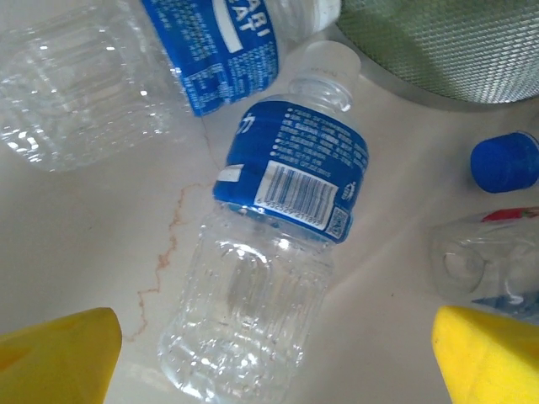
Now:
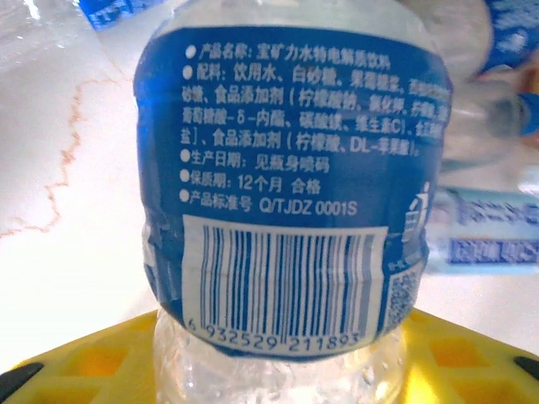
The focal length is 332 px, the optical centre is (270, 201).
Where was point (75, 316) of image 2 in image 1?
out of view
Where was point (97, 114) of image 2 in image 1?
[197, 218]
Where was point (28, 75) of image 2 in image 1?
[139, 180]
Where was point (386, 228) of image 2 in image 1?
moved
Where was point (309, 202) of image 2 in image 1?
moved
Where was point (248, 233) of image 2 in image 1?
moved
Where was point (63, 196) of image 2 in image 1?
[154, 303]
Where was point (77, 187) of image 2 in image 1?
[168, 294]
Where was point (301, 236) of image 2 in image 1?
moved
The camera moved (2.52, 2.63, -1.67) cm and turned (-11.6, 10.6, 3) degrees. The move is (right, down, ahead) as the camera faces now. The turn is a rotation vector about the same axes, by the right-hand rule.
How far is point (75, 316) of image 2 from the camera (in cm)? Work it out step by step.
In image 1: out of view, so can't triangulate
Depth by eye: about 19.6 cm
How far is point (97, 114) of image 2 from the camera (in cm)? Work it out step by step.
In image 1: (197, 218)
Lens distortion: small
Corrected for the turn = (197, 218) rotated by (11.6, -10.6, -3) degrees = (127, 155)
Disparity in y = 155 - 114 = 41 px
Pixels from centre = 155 - 201 = -46 px
Depth = (focal length * move down - pixels from centre * move ahead) / disparity = (332 * 2.63 - (-46) * (-1.67)) / 41 = (873.16 - 76.82) / 41 = 796.34 / 41 = 19.4 cm
